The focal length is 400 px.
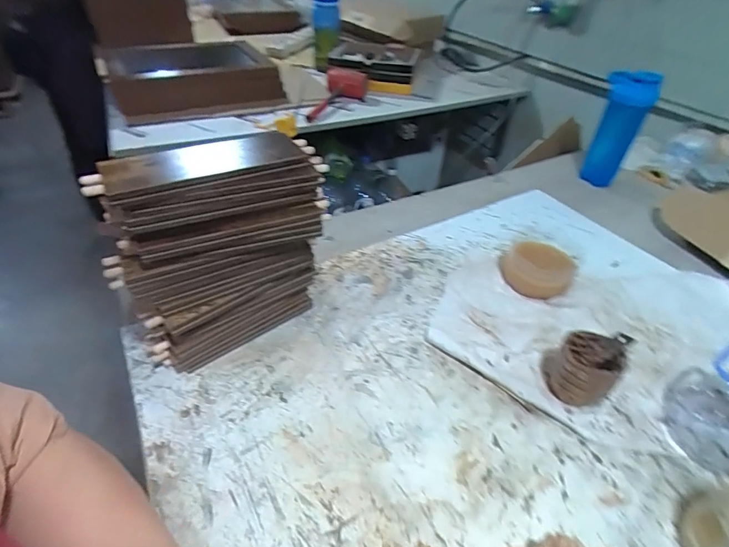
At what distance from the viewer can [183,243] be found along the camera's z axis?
16.01 inches

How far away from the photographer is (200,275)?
438 millimetres

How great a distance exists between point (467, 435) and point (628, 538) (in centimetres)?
16.8

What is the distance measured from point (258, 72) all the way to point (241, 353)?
49.01 inches

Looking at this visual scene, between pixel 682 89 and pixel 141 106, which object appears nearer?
pixel 682 89

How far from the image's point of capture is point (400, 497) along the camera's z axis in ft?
1.31

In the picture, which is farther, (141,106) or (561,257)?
(141,106)

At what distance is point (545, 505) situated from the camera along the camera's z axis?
15.85 inches

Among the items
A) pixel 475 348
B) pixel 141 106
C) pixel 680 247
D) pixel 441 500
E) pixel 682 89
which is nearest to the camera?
pixel 441 500

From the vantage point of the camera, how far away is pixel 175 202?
14.92 inches

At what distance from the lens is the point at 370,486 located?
0.41m

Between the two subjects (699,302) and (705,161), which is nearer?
(699,302)

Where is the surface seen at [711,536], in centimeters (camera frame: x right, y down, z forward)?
(30.9, 23.4, 35.8)

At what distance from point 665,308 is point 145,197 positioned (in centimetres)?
73.0

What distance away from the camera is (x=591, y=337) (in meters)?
0.48

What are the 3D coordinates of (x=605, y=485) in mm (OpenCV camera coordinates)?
(251, 221, 419)

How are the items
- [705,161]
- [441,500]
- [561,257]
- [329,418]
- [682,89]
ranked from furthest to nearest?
1. [682,89]
2. [705,161]
3. [561,257]
4. [329,418]
5. [441,500]

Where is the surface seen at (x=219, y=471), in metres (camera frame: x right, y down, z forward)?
(-0.147, 0.201, 0.408)

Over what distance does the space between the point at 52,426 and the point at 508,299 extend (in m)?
0.55

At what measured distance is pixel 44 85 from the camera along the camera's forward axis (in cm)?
180.3

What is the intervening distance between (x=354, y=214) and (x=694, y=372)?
1.932 ft

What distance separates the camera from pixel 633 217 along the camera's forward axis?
0.78 meters

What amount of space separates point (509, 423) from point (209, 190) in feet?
1.35
